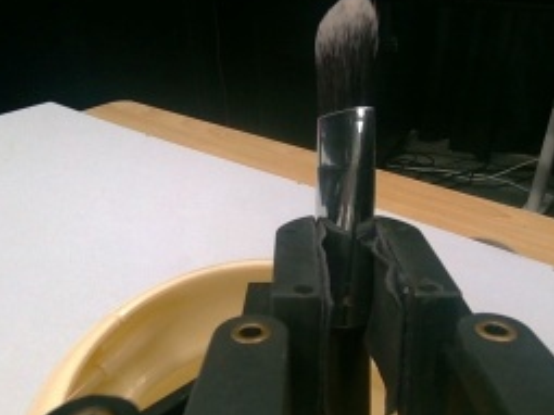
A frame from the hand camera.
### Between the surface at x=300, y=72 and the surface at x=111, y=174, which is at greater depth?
the surface at x=300, y=72

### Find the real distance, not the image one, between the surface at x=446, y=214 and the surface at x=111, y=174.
~28.9 cm

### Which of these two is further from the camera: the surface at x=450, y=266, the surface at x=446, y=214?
the surface at x=446, y=214

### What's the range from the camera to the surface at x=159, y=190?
~39.5 cm

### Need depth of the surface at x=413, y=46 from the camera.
~180.0 cm

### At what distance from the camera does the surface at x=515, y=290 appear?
~26.5 cm

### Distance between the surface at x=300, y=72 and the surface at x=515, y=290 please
~139.2 cm

